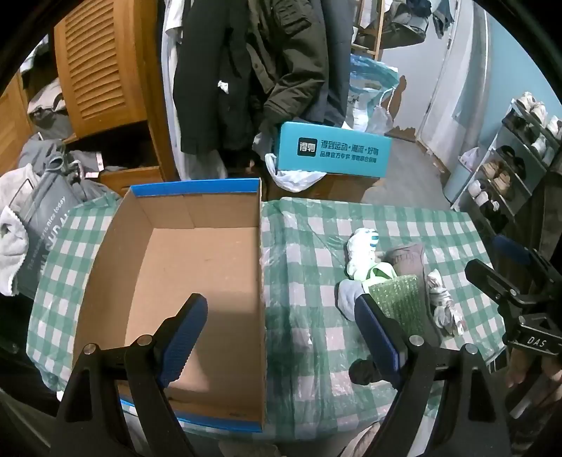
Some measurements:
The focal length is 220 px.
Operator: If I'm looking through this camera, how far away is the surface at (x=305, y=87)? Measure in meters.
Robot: 0.433 m.
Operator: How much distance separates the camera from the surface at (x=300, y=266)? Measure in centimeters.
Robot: 33.9 cm.
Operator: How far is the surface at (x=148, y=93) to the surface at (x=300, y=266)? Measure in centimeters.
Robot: 71.0 cm.
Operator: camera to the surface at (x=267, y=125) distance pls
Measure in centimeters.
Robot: 51.3 cm.
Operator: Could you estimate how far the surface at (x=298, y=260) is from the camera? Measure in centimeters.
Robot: 34.4 cm.
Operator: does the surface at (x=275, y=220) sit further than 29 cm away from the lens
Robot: Yes.
